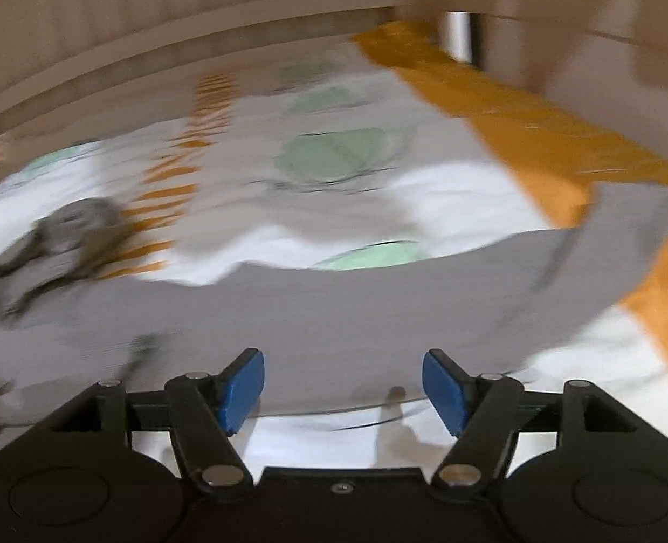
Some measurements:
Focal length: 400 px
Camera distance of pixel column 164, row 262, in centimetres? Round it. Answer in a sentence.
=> From the viewpoint of this photo, pixel column 164, row 262 is 35 cm away.
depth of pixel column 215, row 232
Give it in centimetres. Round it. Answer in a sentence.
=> The range from the camera to pixel column 215, row 232 is 37 cm.
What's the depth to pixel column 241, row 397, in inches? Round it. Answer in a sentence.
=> Pixel column 241, row 397 has a depth from the camera of 4 in.
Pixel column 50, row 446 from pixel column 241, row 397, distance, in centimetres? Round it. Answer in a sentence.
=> The distance of pixel column 50, row 446 from pixel column 241, row 397 is about 6 cm.
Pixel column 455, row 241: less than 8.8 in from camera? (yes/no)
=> no
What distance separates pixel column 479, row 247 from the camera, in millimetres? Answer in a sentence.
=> Seen from the camera, pixel column 479, row 247 lies at a depth of 283 mm.
